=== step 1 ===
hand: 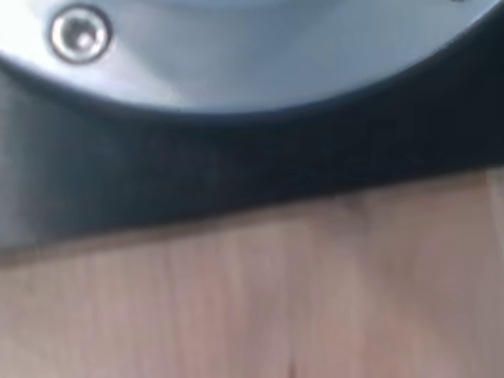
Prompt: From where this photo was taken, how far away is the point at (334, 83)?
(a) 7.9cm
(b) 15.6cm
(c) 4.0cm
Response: (b) 15.6cm

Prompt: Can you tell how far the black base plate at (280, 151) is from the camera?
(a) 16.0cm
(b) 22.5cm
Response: (a) 16.0cm

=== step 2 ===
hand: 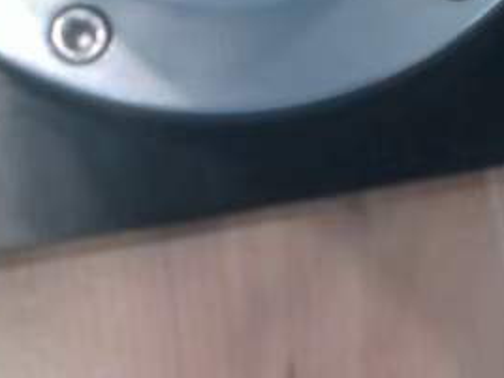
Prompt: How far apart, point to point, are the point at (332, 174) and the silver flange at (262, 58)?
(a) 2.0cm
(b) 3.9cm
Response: (a) 2.0cm

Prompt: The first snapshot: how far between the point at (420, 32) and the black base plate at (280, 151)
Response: 2.5cm.

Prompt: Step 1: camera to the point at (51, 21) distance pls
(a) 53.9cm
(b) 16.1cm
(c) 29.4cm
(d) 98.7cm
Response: (b) 16.1cm

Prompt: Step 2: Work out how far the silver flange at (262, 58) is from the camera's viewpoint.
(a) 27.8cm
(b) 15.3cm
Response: (b) 15.3cm

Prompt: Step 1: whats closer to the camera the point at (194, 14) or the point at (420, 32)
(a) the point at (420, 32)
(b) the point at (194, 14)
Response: (b) the point at (194, 14)

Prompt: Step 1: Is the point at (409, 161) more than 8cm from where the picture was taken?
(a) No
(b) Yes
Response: (b) Yes

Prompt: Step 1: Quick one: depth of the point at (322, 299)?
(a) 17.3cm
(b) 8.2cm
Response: (a) 17.3cm

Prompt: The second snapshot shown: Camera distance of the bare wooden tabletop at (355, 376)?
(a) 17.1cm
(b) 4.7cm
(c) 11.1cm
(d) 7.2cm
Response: (a) 17.1cm

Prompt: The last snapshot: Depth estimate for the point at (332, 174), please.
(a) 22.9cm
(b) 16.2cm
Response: (b) 16.2cm

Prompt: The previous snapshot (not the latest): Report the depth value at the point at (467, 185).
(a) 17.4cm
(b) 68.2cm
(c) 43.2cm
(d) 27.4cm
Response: (a) 17.4cm

